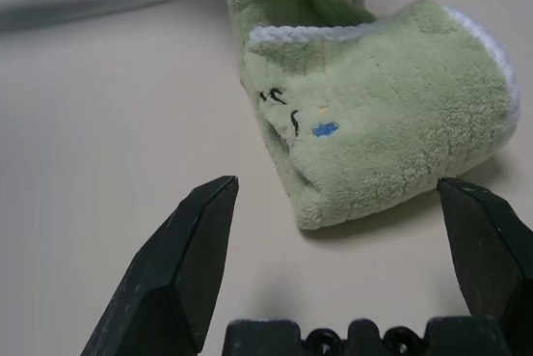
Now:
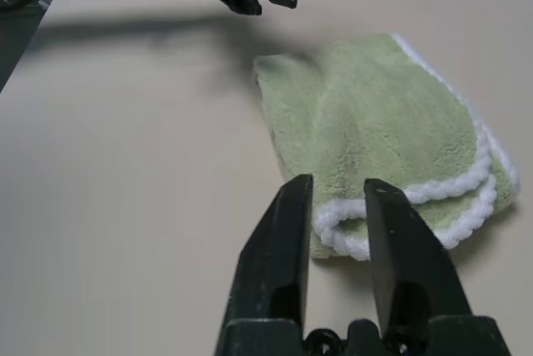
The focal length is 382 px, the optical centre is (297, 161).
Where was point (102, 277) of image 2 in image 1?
[84, 253]
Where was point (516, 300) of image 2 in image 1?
hidden
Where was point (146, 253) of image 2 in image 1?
[130, 228]
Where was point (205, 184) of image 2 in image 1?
[192, 159]
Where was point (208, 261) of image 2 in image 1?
hidden
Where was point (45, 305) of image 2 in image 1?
[21, 283]
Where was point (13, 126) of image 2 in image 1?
out of view
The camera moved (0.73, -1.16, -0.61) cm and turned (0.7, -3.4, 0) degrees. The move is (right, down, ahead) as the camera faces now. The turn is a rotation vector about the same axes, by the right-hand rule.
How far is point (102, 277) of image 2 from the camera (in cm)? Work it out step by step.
In image 1: (84, 253)
Lens distortion: small
Without the rotation = (84, 253) rotated by (-0.7, 3.4, 0) degrees = (112, 255)
Disparity in y = 255 - 277 = -22 px
Pixels from centre = 255 - 161 = 94 px
Depth = (focal length * move down - pixels from centre * move ahead) / disparity = (382 * (-1.16) - 94 * (-0.61)) / (-22) = (-443.12 - (-57.34)) / (-22) = -385.78 / (-22) = 17.5 cm
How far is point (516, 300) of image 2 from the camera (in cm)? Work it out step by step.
In image 1: hidden, so can't triangulate
Estimated depth ~ 16.8 cm
